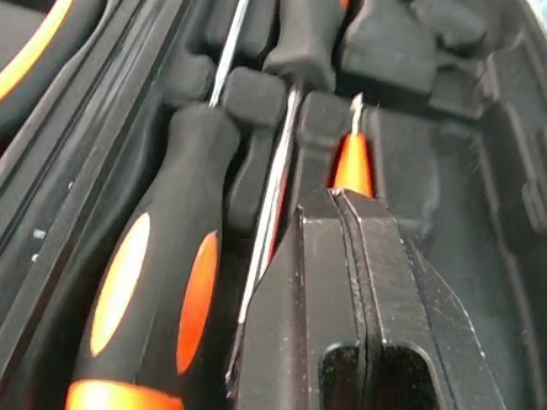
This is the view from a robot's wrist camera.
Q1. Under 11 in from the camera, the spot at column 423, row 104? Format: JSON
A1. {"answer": true}

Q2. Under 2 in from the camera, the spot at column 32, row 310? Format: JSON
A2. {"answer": false}

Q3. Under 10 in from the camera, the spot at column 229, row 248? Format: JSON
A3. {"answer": true}

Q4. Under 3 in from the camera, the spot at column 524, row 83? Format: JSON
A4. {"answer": false}

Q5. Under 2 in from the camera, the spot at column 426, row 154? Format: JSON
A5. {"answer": false}

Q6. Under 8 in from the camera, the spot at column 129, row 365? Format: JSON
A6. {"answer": true}

